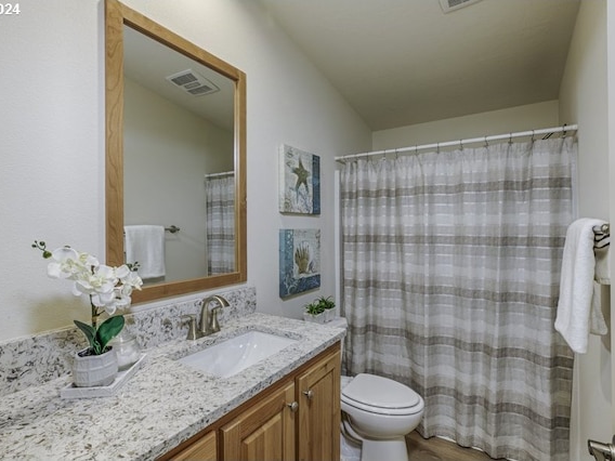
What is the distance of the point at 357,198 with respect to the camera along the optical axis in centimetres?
233

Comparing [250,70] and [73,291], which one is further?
[250,70]

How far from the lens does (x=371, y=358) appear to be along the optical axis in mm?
2253

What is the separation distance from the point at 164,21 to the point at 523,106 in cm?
285

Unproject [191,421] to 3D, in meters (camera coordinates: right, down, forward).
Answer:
(-0.27, 0.44, 0.70)

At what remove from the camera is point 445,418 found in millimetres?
1990

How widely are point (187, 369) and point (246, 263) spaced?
2.22ft

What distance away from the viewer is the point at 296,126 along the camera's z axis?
197cm

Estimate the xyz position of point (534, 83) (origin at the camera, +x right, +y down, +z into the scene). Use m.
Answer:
(1.73, -1.11, 2.23)

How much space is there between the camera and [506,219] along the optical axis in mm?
1820

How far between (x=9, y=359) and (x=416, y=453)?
2.10 metres

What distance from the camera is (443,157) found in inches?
78.5

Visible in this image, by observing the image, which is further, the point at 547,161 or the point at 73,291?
the point at 547,161

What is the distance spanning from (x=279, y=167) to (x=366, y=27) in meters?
0.97

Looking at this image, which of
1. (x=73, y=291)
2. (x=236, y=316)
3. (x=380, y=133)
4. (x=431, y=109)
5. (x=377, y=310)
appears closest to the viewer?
(x=73, y=291)

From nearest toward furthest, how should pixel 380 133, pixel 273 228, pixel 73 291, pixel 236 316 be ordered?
pixel 73 291, pixel 236 316, pixel 273 228, pixel 380 133

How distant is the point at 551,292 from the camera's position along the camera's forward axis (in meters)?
1.68

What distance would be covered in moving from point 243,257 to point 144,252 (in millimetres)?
479

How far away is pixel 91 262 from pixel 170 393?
0.42m

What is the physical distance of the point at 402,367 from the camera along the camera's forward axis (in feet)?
7.08

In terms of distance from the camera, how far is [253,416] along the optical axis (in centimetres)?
90

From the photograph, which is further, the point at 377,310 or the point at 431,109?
the point at 431,109

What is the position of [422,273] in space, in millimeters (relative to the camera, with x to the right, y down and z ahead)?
(799, 296, 2051)
